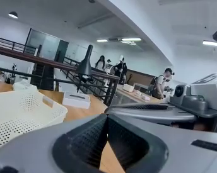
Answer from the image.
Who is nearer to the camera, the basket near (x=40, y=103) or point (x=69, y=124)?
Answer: point (x=69, y=124)
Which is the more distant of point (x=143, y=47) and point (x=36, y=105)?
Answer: point (x=143, y=47)
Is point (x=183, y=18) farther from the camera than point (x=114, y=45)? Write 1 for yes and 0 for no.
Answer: 0
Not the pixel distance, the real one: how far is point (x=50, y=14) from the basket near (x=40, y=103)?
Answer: approx. 5.92 meters
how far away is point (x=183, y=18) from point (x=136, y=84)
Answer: approx. 3.85 meters
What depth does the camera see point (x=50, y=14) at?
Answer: approx. 3.73 meters
